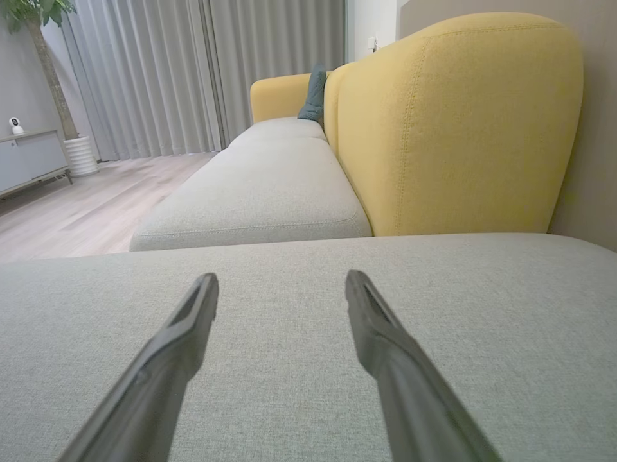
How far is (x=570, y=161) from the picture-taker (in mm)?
603

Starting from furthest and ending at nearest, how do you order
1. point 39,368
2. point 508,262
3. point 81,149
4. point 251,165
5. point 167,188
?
point 81,149
point 167,188
point 251,165
point 508,262
point 39,368

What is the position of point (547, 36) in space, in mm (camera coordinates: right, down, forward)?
(361, -294, 518)

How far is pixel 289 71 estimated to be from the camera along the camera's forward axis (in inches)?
140.41

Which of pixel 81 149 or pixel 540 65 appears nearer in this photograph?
pixel 540 65

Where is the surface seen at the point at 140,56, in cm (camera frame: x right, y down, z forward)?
(-185.1, -193.6, 343.3)

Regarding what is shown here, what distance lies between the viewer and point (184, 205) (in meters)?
0.766

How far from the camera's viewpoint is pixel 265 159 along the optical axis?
1.154 m

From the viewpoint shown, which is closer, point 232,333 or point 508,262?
point 232,333

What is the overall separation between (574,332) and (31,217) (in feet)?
8.877

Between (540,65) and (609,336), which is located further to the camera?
(540,65)

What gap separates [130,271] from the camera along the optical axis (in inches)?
17.33

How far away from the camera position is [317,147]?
1.376 m

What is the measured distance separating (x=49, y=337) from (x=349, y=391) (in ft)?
1.057

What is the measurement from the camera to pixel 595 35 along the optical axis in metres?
0.551

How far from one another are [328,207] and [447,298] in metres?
0.421

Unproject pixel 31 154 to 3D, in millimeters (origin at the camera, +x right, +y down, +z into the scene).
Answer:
(-2227, -625, 2346)

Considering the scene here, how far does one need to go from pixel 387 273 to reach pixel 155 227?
0.548 m

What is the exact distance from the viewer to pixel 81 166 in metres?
3.054

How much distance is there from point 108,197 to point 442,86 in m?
2.445

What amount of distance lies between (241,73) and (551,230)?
3605 millimetres

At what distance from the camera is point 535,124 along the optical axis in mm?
550

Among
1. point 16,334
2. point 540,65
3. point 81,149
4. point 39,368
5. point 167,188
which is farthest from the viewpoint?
point 81,149
